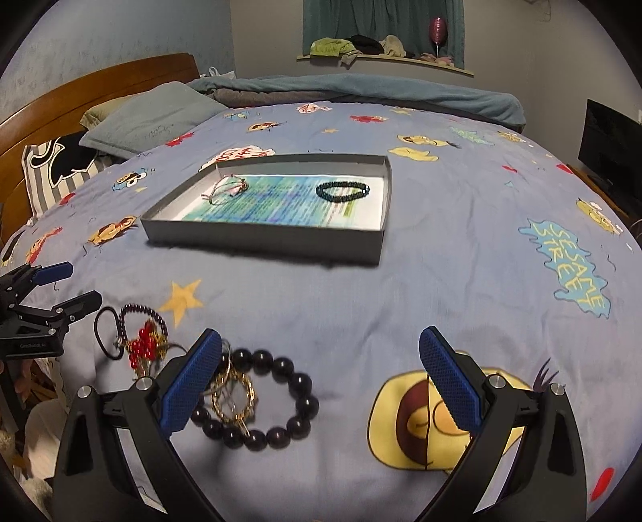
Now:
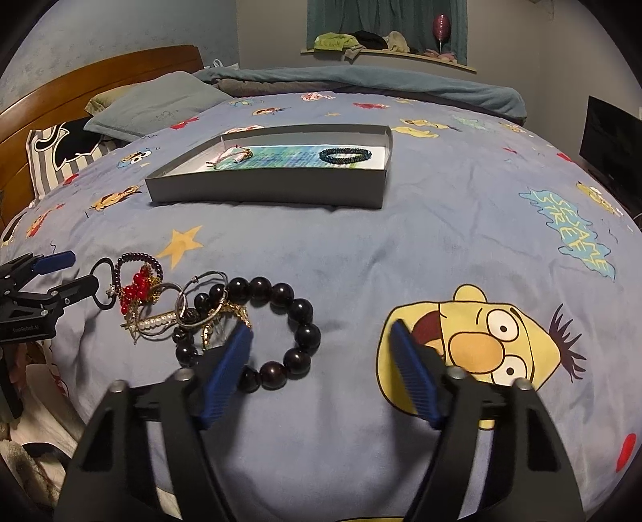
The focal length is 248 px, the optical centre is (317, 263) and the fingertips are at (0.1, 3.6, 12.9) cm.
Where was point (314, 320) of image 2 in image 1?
[312, 391]
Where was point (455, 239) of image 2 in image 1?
[450, 301]
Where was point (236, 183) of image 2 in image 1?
[232, 234]
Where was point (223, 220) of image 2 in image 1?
[221, 275]
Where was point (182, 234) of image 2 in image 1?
[182, 289]
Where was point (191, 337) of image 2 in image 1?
[202, 398]
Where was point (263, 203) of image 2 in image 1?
[260, 255]
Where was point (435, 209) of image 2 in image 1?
[433, 263]
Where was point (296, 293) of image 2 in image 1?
[295, 366]
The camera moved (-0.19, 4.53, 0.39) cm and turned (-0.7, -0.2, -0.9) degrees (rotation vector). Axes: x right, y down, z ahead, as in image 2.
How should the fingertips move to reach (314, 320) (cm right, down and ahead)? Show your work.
Same point in image 1: (312, 391)
Lens distortion: too large to triangulate
Depth: about 13.5 cm
Right of the camera = (x - centre x) * depth / focal length = (314 - 317) * 13.5 / 248 = -0.2 cm
Down from the camera = (y - centre y) * depth / focal length = (320 - 263) * 13.5 / 248 = 3.1 cm
From the fingertips = (right, down, depth) - fingertips = (-0.2, 3.1, 13.5) - (0.1, 3.6, 12.9) = (-0.3, -0.5, 0.6) cm
Between the fingers? maybe
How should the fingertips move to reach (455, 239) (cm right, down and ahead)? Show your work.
Same point in image 1: (450, 301)
Lens distortion: too large to triangulate
Depth: about 16.0 cm
Right of the camera: about 10.1 cm
Down from the camera: about -1.8 cm
From the fingertips = (right, down, depth) - fingertips = (10.1, -1.8, 16.0) - (0.1, 3.6, 12.9) = (10.0, -5.4, 3.1) cm
Between the fingers? no
